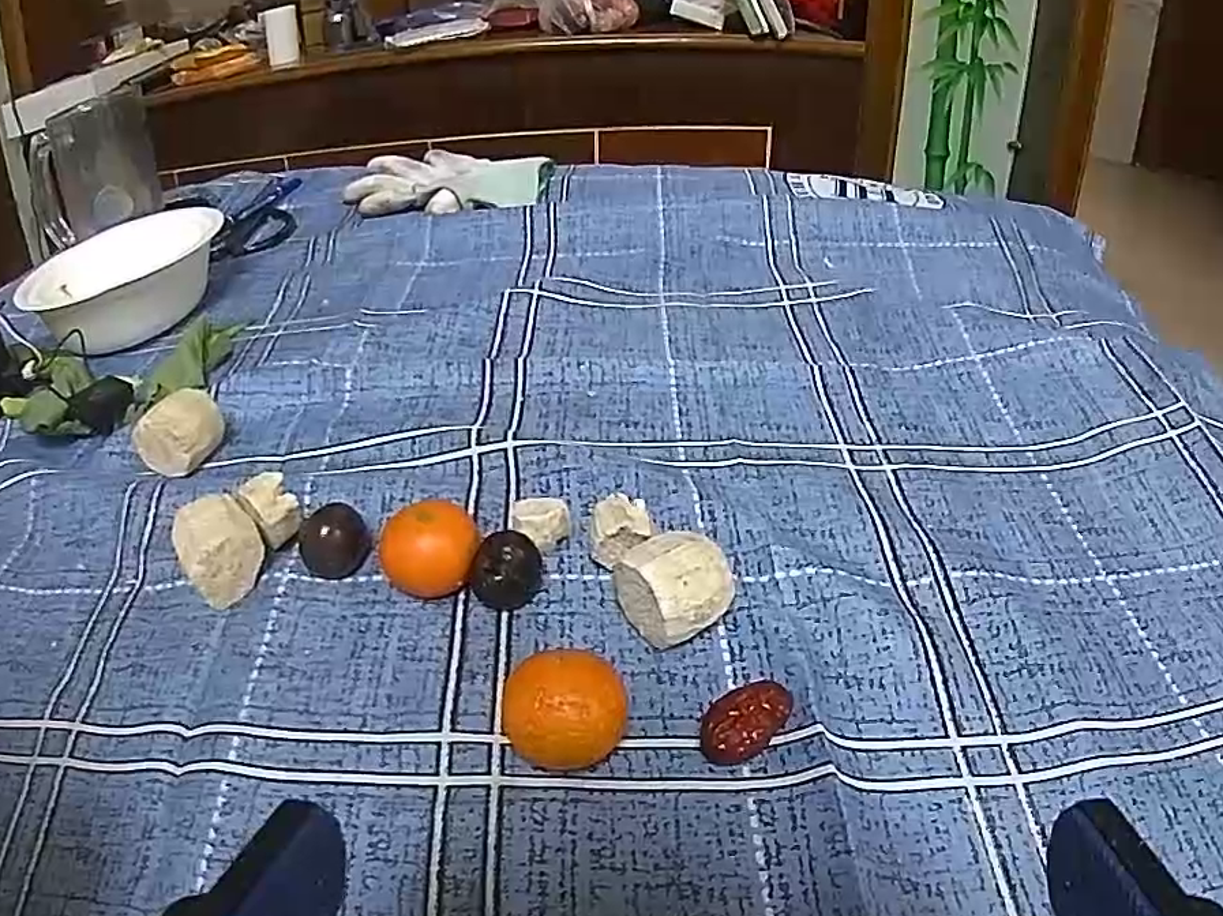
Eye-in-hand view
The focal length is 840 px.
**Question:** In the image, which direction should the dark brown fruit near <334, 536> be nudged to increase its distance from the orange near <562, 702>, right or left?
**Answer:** left

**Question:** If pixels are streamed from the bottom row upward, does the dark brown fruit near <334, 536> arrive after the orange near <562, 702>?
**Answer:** yes

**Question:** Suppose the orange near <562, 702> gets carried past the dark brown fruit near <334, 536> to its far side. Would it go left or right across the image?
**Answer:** left

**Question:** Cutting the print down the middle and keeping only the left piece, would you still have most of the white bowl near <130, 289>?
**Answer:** yes

